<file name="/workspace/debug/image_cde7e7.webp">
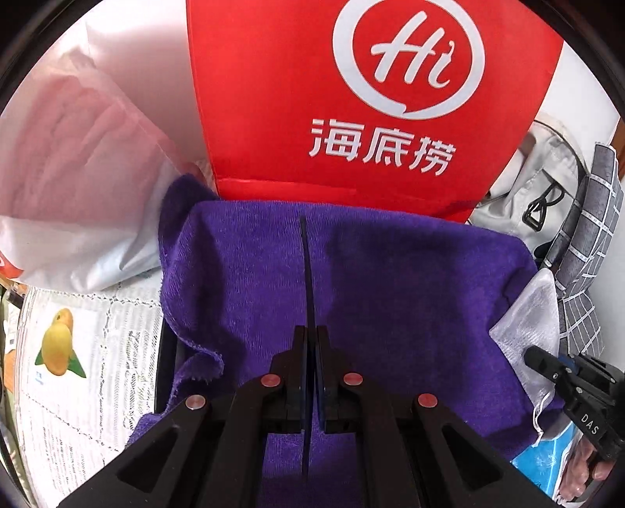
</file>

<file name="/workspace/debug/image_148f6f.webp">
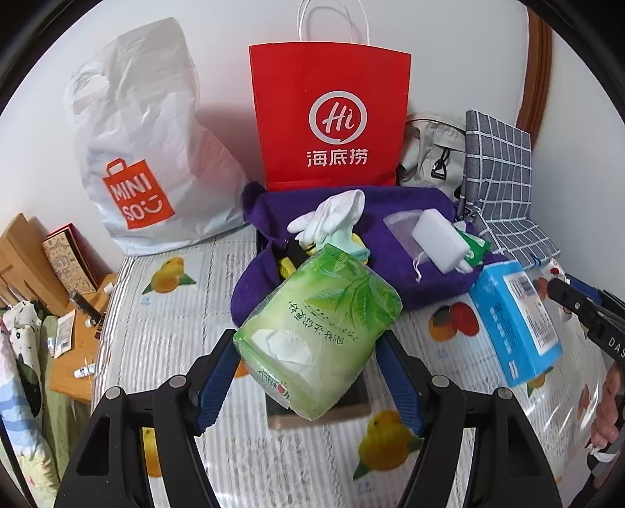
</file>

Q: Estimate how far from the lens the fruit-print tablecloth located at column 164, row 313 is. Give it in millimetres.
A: 271
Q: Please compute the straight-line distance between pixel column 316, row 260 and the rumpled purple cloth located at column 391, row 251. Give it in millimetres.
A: 241
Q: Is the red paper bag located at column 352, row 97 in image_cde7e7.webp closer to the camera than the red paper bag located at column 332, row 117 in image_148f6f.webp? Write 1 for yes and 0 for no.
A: 1
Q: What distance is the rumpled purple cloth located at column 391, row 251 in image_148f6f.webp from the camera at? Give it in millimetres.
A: 333
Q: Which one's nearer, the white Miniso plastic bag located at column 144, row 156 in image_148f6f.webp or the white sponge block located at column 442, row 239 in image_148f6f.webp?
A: white Miniso plastic bag
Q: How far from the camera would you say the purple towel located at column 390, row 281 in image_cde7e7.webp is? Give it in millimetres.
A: 181
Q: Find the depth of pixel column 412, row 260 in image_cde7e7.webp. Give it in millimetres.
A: 190
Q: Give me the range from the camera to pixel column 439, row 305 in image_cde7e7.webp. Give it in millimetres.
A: 177
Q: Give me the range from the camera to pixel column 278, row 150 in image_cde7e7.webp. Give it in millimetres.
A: 132
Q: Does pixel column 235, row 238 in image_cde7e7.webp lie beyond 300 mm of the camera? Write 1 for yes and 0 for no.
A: 0
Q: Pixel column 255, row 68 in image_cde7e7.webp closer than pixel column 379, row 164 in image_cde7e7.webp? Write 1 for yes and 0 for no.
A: 1
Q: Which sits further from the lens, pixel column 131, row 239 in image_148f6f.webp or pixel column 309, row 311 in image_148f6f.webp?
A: pixel column 131, row 239 in image_148f6f.webp
